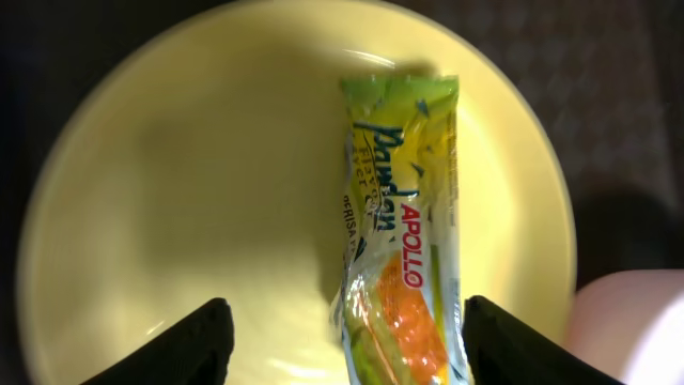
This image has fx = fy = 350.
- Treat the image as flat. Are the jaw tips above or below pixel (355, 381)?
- above
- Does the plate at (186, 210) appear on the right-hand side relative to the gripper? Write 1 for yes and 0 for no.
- 0
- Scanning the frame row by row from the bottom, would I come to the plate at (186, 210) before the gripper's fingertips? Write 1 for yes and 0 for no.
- 0
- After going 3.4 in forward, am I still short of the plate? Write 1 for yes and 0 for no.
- 0
